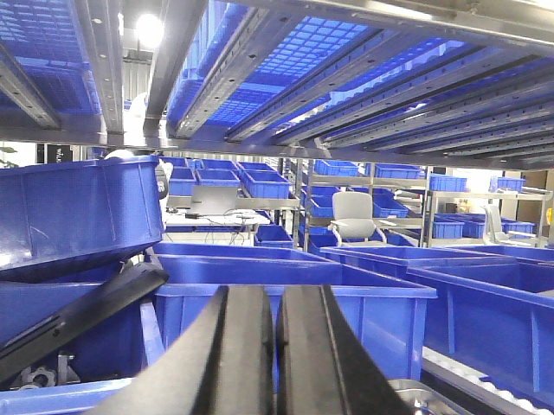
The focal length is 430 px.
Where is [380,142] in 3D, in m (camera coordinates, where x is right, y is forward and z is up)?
(0.364, 1.381, 0.148)

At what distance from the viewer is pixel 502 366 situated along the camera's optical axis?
76.6 cm

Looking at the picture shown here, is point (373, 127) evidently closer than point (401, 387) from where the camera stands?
No

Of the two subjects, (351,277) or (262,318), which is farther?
(351,277)

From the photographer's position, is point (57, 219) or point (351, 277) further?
point (351, 277)

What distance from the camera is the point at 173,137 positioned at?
4.081 ft

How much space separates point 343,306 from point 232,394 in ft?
2.200

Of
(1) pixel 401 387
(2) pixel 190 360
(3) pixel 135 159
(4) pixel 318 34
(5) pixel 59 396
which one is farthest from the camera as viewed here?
(3) pixel 135 159

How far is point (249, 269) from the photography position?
101.6 centimetres

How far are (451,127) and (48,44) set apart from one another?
3.000 feet

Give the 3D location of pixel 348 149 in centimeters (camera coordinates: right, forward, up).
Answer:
(27.1, 143.2, 13.1)

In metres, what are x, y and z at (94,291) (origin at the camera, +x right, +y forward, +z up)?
(-0.280, 0.697, -0.169)

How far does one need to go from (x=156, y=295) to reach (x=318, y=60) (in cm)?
44.7

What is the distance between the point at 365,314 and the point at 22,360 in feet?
1.716

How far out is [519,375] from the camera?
2.399ft

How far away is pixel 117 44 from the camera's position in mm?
542

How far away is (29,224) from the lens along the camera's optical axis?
2.595 ft

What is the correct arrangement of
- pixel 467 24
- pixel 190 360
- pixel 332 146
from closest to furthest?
pixel 190 360
pixel 467 24
pixel 332 146

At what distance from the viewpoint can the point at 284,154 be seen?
1.365 meters

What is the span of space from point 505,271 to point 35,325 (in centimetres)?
115.7

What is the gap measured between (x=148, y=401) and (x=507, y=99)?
89.7cm

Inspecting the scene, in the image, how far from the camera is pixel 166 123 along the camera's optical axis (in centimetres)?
124.5

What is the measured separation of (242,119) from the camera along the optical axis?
115.0 centimetres
